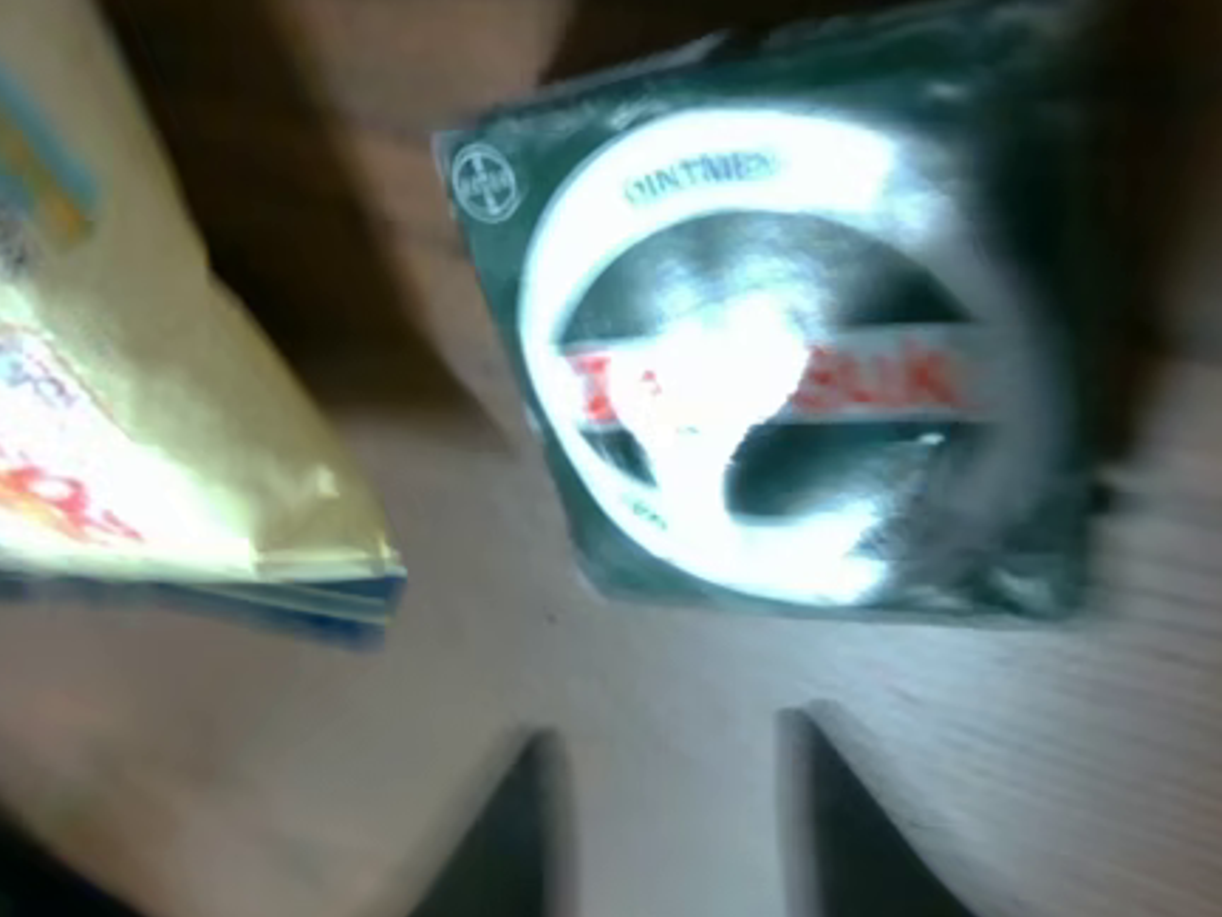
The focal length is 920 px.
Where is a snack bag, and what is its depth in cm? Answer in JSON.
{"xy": [38, 386], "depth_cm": 12.0}
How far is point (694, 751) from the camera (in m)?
0.180
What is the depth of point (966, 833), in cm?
15.8
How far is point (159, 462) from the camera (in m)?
0.131
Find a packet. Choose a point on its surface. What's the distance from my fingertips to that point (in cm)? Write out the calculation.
Where the fingertips would meet: pixel (645, 792), depth: about 9.5 cm
Packet: pixel (773, 216), depth: about 8.8 cm
Forward = object depth - fingertip depth = 8.8 - 9.5 = -0.7 cm
Right of the fingertips: about 1.2 cm
Down from the fingertips: about -5.8 cm
Total distance = sqrt(forward^2 + right^2 + down^2) = sqrt((-0.7)^2 + 1.2^2 + (-5.8)^2) = 6.0 cm
